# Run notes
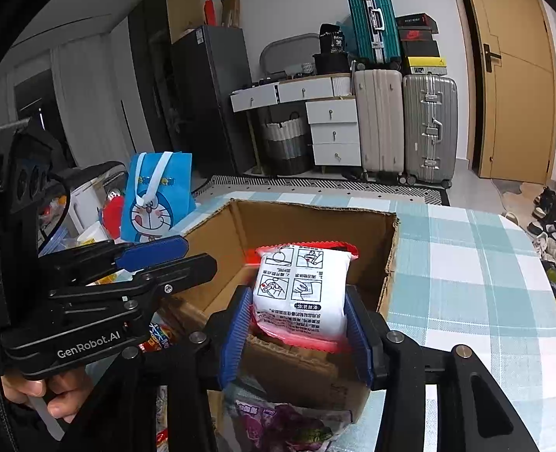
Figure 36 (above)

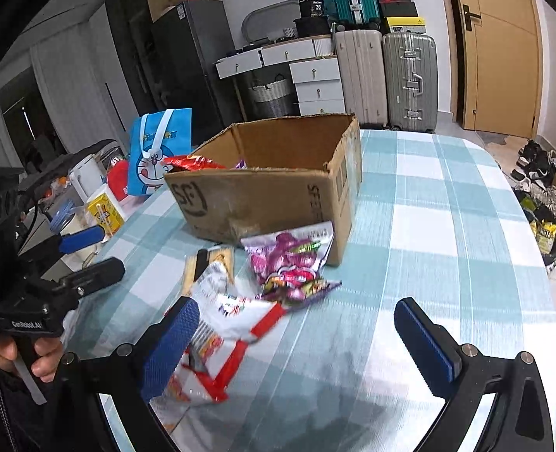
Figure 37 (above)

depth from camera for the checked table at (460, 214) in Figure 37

23.4 centimeters.

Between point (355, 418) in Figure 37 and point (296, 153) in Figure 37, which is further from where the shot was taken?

Point (296, 153) in Figure 37.

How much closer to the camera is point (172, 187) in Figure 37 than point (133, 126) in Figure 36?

230.0 centimeters.

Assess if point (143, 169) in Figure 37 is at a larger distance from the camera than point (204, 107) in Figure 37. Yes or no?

No.

